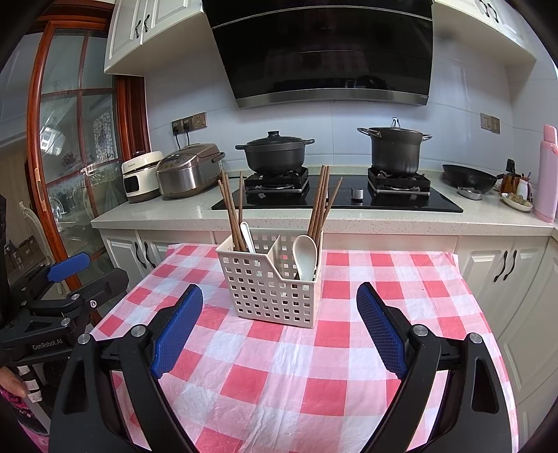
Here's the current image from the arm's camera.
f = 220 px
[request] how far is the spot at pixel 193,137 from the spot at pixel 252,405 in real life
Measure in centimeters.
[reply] 128.9 centimeters
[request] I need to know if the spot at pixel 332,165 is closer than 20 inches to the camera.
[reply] no
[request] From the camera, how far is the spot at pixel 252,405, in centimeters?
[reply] 21.3 centimeters
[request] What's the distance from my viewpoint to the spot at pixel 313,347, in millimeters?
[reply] 298 millimeters
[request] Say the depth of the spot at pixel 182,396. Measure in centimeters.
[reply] 21.8 centimeters
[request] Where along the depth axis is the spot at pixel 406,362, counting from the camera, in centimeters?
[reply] 6.1 centimeters
